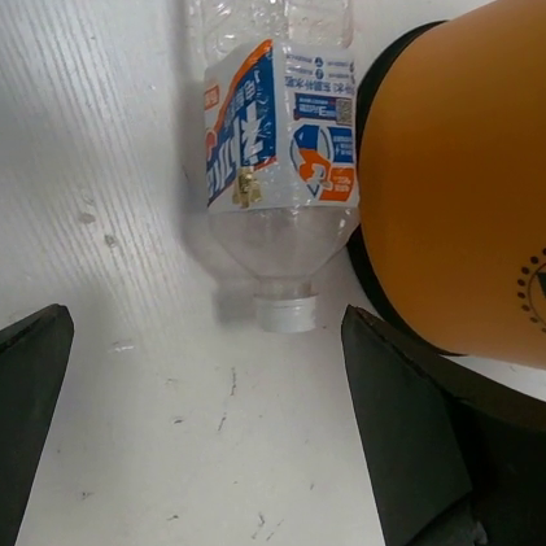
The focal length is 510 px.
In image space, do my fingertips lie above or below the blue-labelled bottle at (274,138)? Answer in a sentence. The fingertips appear below the blue-labelled bottle at (274,138) in the photo.
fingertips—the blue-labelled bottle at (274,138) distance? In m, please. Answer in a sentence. The blue-labelled bottle at (274,138) is located 0.099 m from the end effector's fingertips.
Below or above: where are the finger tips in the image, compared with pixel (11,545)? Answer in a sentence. In the image, the finger tips are above pixel (11,545).
